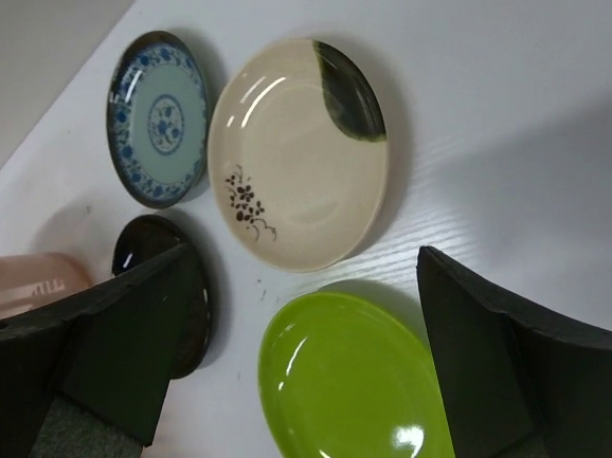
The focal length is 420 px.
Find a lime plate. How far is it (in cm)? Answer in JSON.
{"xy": [348, 384], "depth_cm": 26.8}
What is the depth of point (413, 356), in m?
0.236
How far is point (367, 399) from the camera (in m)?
0.261
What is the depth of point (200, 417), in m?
0.376
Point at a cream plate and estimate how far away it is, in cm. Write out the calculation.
Pixel: (299, 143)
Endpoints: (298, 40), (298, 271)
Apparent span = 271 - 40 = 231 px
Real span ≈ 15.0 cm
Depth = focal length * real span / apparent span = 420 * 15.0 / 231 = 27.3 cm
